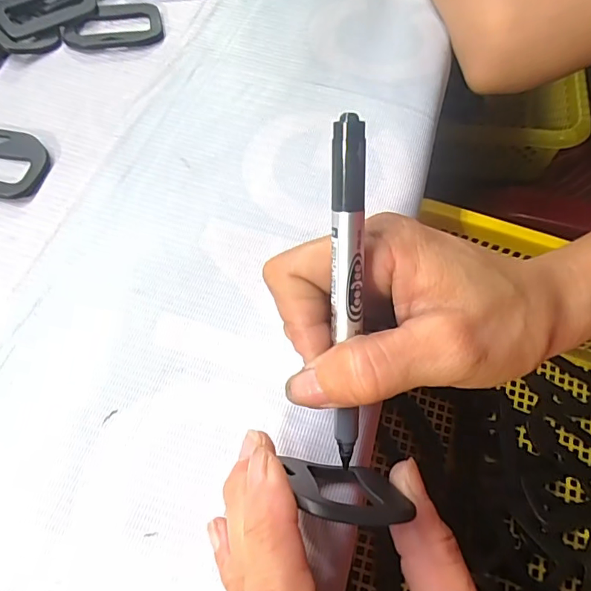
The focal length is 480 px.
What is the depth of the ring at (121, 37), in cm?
30.8
